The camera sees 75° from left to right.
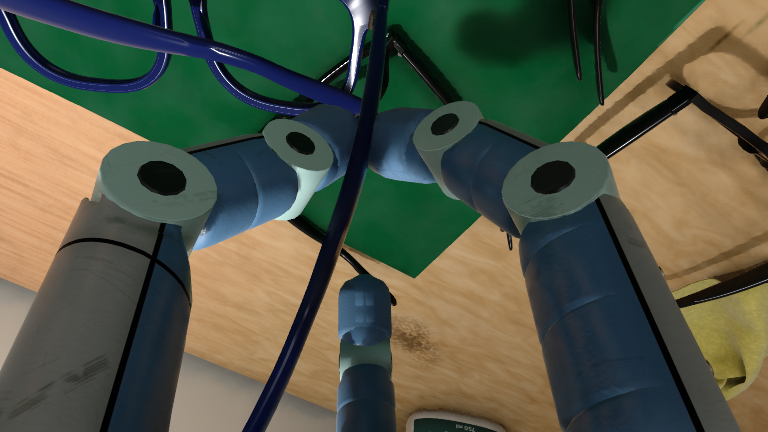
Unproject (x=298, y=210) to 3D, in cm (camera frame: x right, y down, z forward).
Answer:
(-1.9, -0.1, 11.2)

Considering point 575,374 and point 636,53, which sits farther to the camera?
point 636,53

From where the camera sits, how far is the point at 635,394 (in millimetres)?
54

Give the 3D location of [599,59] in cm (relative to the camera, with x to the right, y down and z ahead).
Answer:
(10.5, -7.6, 24.4)

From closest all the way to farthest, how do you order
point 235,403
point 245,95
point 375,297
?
1. point 375,297
2. point 245,95
3. point 235,403

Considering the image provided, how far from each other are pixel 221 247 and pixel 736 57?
1.153ft

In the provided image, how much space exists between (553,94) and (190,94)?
213mm

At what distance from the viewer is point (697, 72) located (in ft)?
0.865

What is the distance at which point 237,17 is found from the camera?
26.8 cm

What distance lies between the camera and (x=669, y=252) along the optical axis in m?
0.345

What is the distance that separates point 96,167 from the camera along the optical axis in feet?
1.146

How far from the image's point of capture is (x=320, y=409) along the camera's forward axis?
0.554m

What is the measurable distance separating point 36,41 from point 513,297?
0.360m

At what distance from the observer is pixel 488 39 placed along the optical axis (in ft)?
0.860

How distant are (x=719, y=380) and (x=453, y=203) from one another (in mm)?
248

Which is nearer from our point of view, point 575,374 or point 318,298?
point 575,374

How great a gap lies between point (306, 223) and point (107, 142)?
0.467 ft

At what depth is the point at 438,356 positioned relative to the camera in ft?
1.485

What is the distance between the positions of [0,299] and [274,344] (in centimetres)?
24.9

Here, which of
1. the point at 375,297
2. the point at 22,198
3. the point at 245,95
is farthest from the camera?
the point at 22,198

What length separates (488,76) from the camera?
10.84 inches

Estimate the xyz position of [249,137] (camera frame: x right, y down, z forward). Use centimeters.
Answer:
(-2.7, -1.6, 9.9)

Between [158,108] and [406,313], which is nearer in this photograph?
[158,108]
